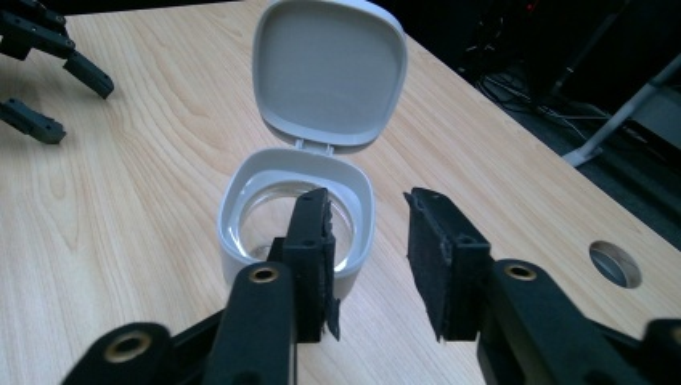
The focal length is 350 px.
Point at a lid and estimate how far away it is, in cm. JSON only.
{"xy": [330, 48], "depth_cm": 16.6}
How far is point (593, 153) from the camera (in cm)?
152.3
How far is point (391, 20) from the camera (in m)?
0.153
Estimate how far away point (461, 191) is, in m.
0.349
